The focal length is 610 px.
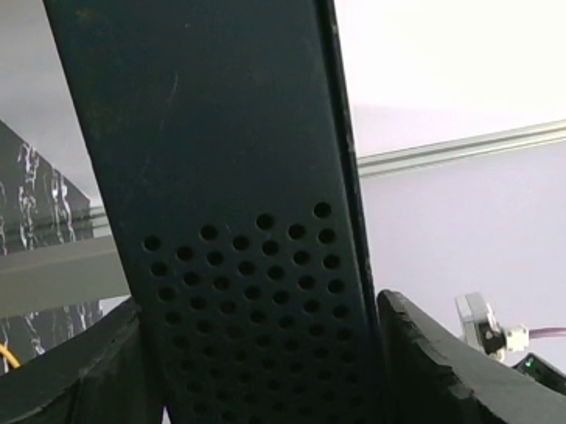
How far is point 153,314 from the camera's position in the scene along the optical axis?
11.0 centimetres

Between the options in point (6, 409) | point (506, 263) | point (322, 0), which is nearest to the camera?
point (6, 409)

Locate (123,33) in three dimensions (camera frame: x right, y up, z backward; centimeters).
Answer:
(-2.5, 2.8, -9.4)

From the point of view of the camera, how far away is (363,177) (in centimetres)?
110.1

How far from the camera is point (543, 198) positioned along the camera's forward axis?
3.586 ft

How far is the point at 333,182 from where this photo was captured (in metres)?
0.102

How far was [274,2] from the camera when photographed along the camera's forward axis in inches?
3.68

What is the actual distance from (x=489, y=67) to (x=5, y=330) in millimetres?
687

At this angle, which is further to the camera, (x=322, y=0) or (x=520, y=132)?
(x=520, y=132)

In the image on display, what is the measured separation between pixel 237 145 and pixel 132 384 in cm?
4.6

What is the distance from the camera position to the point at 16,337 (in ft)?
2.127

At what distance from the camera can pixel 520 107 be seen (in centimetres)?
99.8

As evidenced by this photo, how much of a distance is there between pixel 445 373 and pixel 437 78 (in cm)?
79.2

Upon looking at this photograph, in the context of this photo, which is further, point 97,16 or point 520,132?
point 520,132

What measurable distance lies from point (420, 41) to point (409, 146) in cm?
36.3

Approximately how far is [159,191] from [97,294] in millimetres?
255

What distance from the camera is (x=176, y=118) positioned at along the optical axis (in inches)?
3.88

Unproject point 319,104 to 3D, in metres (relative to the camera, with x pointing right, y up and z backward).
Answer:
(0.006, 0.017, -0.098)

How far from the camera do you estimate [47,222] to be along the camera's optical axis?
0.806 meters

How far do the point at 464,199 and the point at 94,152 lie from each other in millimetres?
1054

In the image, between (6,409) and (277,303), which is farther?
(277,303)

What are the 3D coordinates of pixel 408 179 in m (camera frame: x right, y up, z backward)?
(0.227, 0.059, -1.100)

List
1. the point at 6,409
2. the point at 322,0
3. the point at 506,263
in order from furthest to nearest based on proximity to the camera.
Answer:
the point at 506,263
the point at 322,0
the point at 6,409
